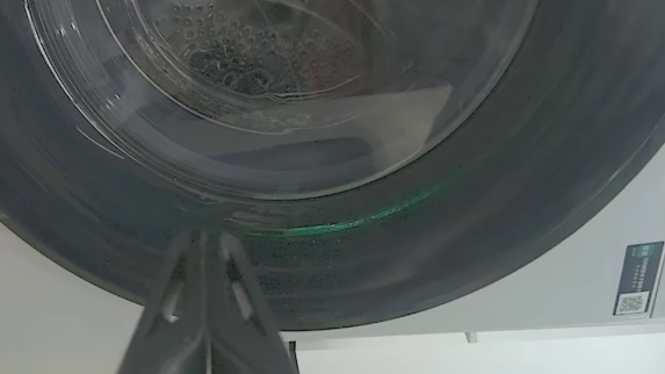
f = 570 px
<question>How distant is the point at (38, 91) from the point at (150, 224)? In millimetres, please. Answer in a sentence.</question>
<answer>They're about 102 millimetres apart.</answer>
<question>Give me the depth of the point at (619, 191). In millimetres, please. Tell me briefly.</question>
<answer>Close to 333 millimetres.</answer>
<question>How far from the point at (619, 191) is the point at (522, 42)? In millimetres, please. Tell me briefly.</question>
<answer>Straight line: 93 millimetres.</answer>
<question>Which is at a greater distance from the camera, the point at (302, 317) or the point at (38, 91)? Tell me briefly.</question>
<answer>The point at (302, 317).</answer>
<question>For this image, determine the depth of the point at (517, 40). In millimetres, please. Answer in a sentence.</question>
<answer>The point at (517, 40) sits about 314 millimetres away.</answer>
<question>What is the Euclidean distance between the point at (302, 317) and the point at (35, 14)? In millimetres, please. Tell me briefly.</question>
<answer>About 231 millimetres.</answer>
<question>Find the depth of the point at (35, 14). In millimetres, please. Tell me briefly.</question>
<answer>Roughly 274 millimetres.</answer>
